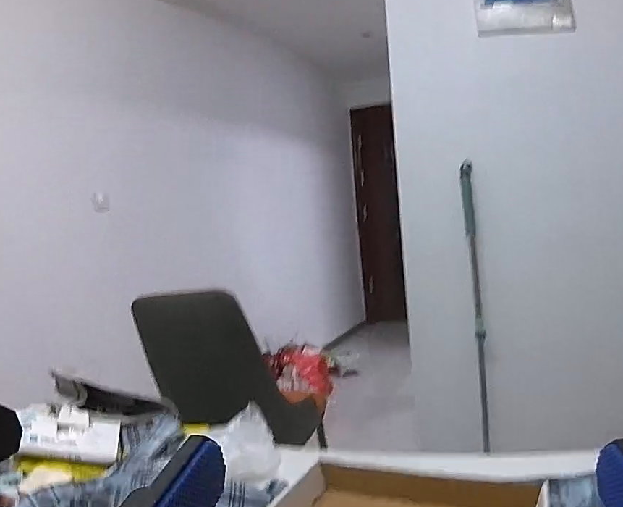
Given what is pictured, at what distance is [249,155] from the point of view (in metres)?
2.894

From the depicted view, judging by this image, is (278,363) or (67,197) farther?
(278,363)

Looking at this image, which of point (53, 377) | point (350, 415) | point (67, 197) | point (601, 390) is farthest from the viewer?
point (350, 415)

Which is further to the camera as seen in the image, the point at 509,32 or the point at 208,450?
the point at 509,32

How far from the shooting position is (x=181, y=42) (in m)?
2.285

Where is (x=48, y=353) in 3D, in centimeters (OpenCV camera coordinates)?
(-107.1, 34.3, 152.3)

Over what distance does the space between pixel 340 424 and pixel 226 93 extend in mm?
2088

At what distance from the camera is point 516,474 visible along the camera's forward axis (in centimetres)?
41.4

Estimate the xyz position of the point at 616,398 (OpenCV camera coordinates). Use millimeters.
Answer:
(974, 456, 1131)

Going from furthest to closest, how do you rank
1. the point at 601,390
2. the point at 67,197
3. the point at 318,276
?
the point at 318,276 > the point at 67,197 > the point at 601,390

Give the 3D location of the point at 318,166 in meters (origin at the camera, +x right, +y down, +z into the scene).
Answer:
(0.046, -0.743, 3.767)

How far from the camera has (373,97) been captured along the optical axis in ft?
13.779

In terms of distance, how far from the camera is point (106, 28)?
179.4 centimetres

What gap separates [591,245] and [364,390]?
189.7 centimetres

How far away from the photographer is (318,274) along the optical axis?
363.4 cm

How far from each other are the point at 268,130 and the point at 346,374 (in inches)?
71.69

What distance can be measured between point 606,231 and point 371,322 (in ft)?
11.031

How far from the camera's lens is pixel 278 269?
10.297ft

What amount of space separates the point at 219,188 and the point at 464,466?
7.731ft

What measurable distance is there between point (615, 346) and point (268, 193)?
2410 millimetres

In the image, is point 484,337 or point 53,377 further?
point 484,337

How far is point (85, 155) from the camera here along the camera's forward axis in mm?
1755

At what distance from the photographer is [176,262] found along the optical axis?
89.11 inches
